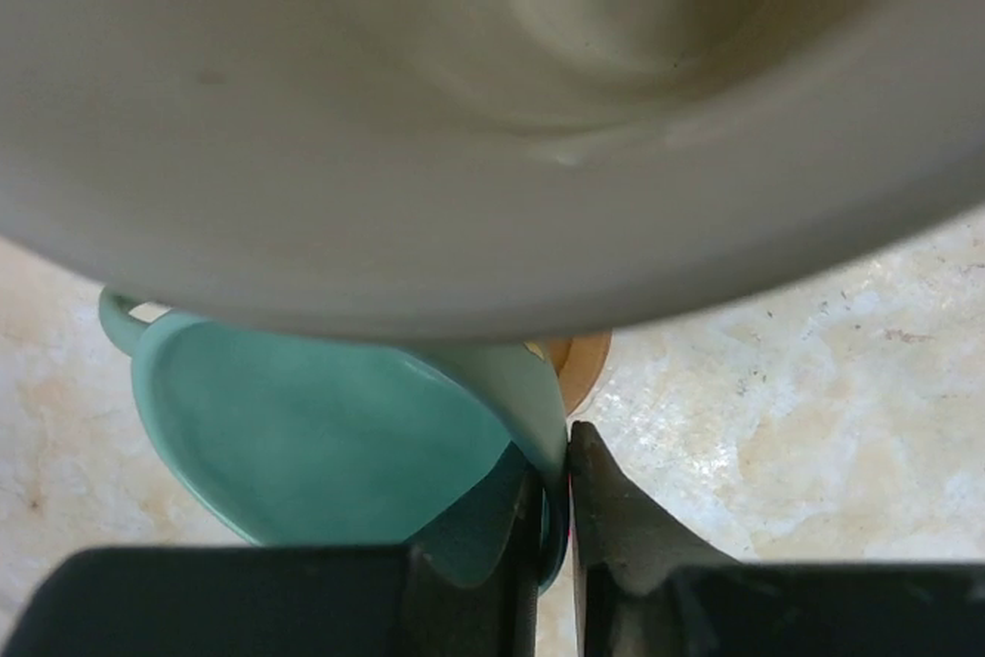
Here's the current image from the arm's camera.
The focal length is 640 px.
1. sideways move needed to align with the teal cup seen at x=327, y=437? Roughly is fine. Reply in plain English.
Relative to the jaws, the side-to-side position of the teal cup seen at x=327, y=437 is 2 in left.
